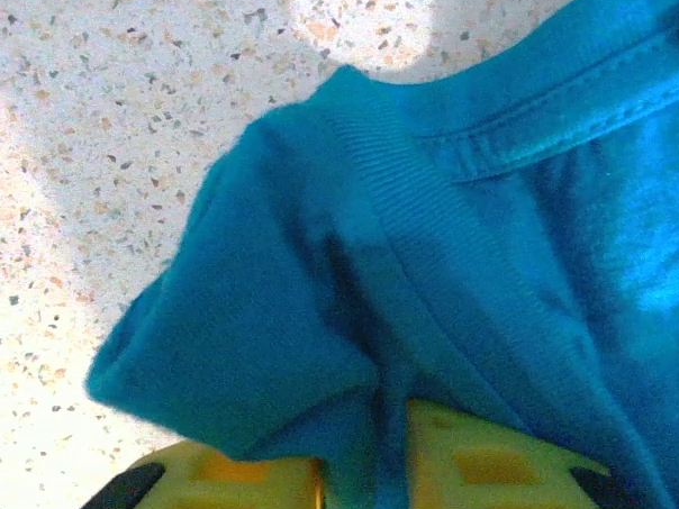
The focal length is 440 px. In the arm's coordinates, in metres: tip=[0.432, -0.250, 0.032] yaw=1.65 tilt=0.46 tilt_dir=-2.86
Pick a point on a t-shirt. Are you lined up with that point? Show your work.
T-shirt: at (450, 239)
Where the gripper would land: (365, 421)
Gap right in the image: about 0.017 m
Gap up in the image: about 0.039 m
Image right, in the arm's axes = (cos(yaw), sin(yaw)) = (cos(1.65), sin(1.65)) = (-0.079, 0.997)
Image up, in the arm's axes = (-sin(yaw), cos(yaw)) = (-0.997, -0.079)
Move = gap right * image right + gap up * image up = 0.017 * (-0.079, 0.997) + 0.039 * (-0.997, -0.079) = (-0.040, 0.014) m
New position = tip + move = (0.432, -0.250) + (-0.040, 0.014) = (0.392, -0.236) m
Distance to move = sqrt((-0.040)^2 + 0.014^2) = 0.042 m
Lined up (within 0.02 m)? 0.042 >= 0.02, so no
